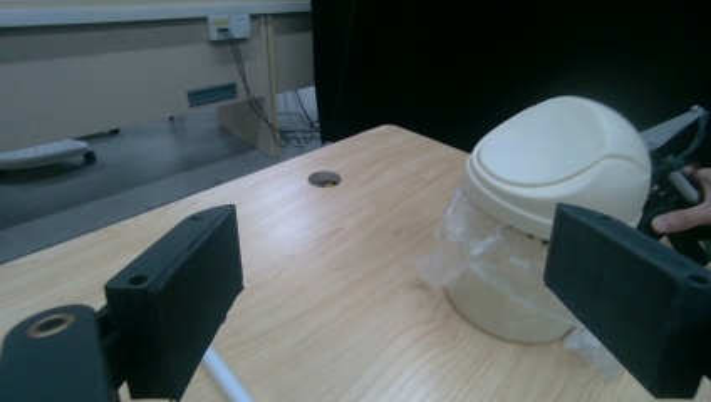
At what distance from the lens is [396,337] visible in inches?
12.59

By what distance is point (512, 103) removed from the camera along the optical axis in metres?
1.176

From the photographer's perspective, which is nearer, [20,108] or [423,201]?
[423,201]

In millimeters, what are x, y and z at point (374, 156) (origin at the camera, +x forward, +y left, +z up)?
(605, -34, 72)

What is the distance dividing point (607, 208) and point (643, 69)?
0.921m

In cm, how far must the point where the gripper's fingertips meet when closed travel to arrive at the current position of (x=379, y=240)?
31.7

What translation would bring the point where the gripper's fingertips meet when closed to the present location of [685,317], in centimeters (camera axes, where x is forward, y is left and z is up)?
(-5.1, -4.6, -1.3)

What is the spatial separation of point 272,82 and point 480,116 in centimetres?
89.5

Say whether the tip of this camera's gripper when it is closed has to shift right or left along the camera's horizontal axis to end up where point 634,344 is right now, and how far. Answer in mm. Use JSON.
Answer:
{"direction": "right", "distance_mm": 44}

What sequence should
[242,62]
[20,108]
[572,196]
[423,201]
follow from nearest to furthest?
[572,196] → [423,201] → [20,108] → [242,62]

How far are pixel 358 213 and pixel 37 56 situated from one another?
1.178 metres

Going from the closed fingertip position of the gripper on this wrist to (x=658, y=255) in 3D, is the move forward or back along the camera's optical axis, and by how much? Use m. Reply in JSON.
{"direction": "back", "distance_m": 0.044}

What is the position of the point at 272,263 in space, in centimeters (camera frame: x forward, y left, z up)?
(38.6, 8.7, -6.8)

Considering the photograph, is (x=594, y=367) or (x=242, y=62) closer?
(x=594, y=367)

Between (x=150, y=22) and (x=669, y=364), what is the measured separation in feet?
4.864

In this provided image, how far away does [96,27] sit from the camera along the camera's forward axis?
3.628 feet

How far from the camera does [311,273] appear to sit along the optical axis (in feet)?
1.235

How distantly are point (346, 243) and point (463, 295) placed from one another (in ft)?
0.486

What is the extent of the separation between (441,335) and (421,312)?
29 mm

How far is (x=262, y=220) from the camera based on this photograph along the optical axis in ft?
1.470

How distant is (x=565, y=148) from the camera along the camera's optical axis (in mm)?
253

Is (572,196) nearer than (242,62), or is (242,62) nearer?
(572,196)

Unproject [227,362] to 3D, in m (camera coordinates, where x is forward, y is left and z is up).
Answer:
(0.290, 0.102, -0.131)

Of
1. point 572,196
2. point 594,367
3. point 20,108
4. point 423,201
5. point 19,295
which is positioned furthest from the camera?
point 20,108

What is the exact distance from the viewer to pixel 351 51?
4.643ft

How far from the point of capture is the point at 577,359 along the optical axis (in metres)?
0.311

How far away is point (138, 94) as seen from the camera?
127.4 cm
